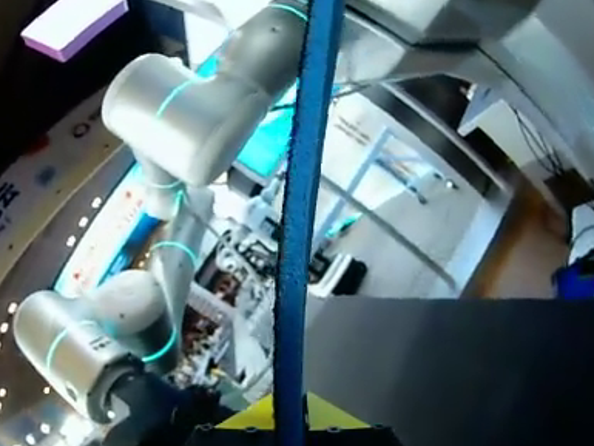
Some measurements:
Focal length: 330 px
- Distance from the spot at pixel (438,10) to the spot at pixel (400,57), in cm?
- My estimate is 15 cm.
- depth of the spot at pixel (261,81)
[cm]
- Depth: 38 cm.
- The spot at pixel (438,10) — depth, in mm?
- About 252 mm.
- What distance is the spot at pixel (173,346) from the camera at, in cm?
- The depth is 42 cm.
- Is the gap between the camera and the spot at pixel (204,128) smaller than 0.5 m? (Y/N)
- Y
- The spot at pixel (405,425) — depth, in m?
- Approximately 0.35 m.
